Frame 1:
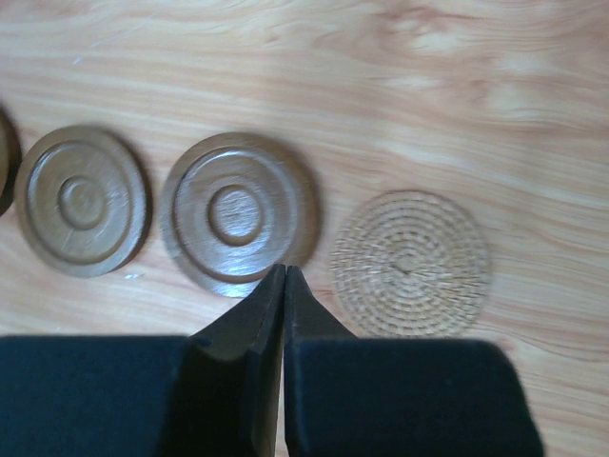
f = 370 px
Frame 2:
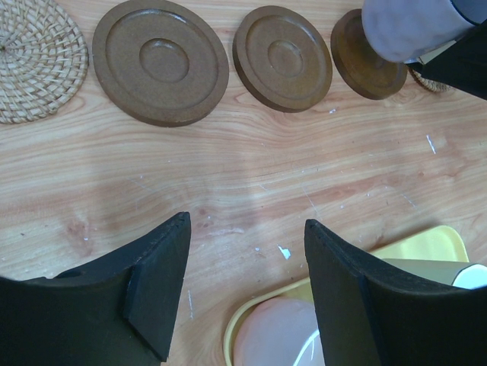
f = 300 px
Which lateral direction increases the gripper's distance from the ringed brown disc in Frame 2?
right
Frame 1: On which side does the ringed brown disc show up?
right
